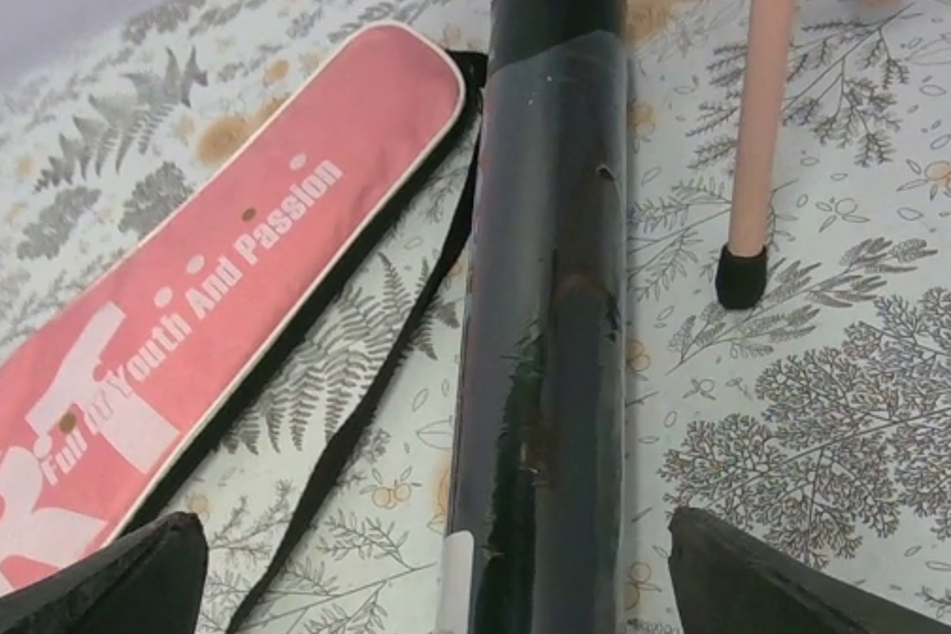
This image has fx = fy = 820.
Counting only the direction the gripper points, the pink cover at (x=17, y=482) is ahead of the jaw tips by 0.177 metres.
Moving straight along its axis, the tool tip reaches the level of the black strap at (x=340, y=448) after 0.164 metres.
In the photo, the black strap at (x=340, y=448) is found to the left of the gripper.
